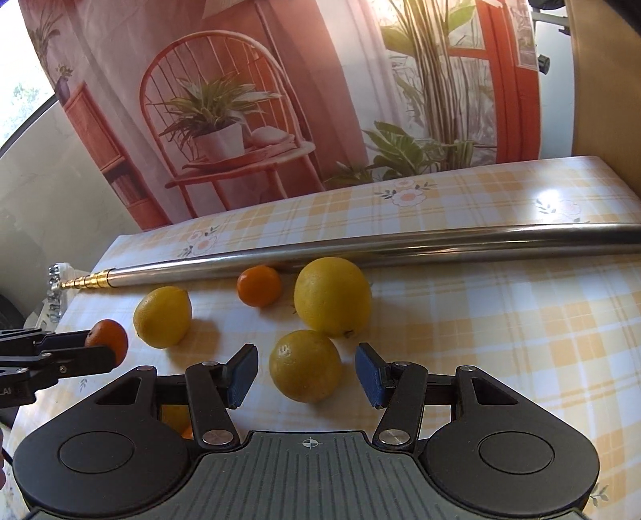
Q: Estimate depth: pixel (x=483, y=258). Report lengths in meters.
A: 0.21m.
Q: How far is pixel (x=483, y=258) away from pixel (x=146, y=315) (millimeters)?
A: 295mm.
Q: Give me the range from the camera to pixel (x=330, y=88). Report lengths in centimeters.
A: 50cm.
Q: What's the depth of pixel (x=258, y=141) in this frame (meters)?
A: 0.63m.
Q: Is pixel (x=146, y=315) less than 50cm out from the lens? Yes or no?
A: Yes.
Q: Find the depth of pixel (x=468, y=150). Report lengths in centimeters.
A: 50cm.
